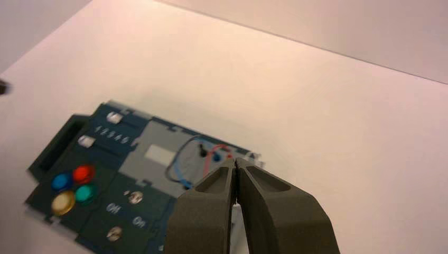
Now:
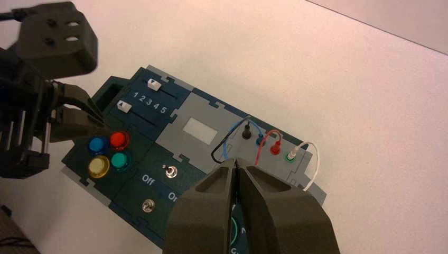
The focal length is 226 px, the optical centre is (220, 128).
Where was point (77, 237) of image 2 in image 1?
out of view
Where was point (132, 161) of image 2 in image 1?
[97, 192]
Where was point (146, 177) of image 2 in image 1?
[111, 205]
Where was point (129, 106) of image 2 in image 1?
[92, 140]
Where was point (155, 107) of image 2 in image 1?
[116, 138]
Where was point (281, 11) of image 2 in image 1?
[230, 39]
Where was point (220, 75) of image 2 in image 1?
[180, 101]
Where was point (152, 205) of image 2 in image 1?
[119, 232]
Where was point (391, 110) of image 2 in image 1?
[333, 115]
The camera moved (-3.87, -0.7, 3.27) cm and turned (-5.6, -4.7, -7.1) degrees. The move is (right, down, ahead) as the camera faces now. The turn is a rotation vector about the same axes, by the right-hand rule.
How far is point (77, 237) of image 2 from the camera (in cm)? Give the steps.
Same point in image 1: out of view, so can't triangulate
Estimated depth ≈ 37.7 cm
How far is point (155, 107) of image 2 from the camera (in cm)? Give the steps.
Same point in image 1: (116, 138)
Lens distortion: small
Without the rotation = (116, 138) rotated by (5.6, 4.7, 7.1) degrees = (138, 105)
Disparity in x = 138 − 155 = -17 px
Pixels from centre = 138 − 220 = -82 px
Depth = (focal length × move right − pixels from centre × move ahead) ÷ disparity = (226 × (-3.87) − (-82) × 3.27) ÷ (-17) = (-874.62 − (-268.14)) ÷ (-17) = -606.48 ÷ (-17) = 35.7 cm
